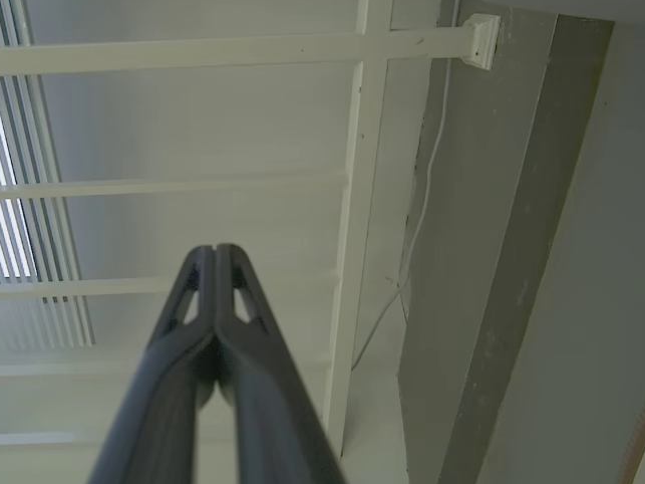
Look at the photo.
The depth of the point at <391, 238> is 1034 mm.
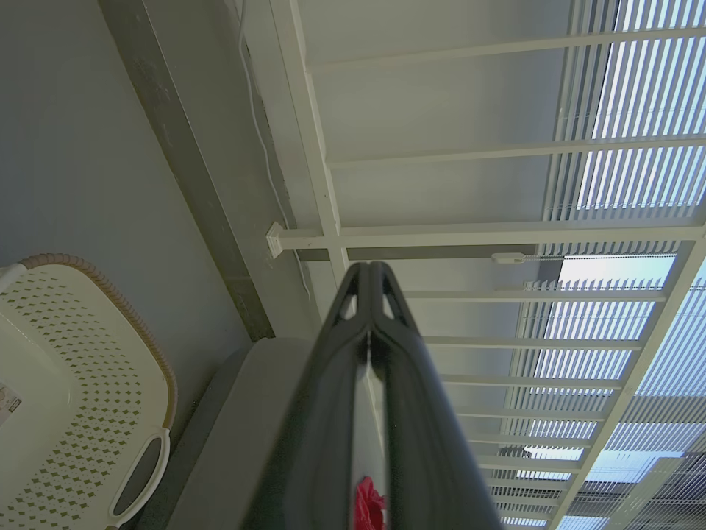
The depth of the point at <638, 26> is 618 mm.
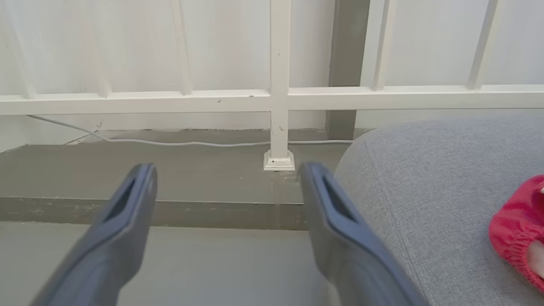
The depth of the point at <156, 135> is 988 mm.
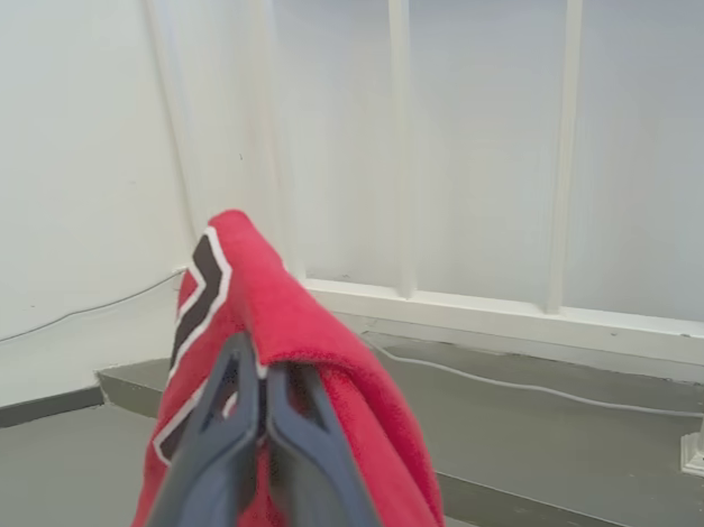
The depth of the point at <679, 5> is 790 mm.
